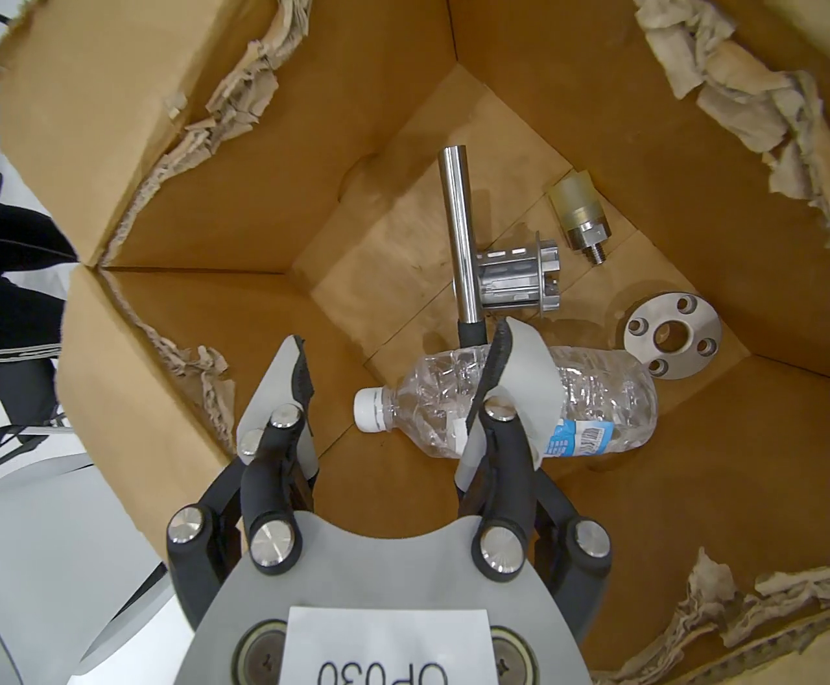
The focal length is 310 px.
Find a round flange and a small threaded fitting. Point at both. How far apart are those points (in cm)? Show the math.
Round flange: at (674, 334), depth ≈ 19.8 cm
Small threaded fitting: at (580, 211), depth ≈ 19.8 cm
Offset across the image ≈ 10.5 cm
Depth offset = 19.8 - 19.8 = 0.0 cm
Total distance = sqrt(offset across the image^2 + depth offset^2) = sqrt(10.5^2 + 0.0^2) = 10.5 cm
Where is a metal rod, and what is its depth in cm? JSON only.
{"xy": [457, 228], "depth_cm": 19.2}
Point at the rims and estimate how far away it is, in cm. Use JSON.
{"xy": [637, 344], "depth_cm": 19.7}
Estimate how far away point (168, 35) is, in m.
0.112
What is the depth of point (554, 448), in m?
0.181
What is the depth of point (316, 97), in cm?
16.4
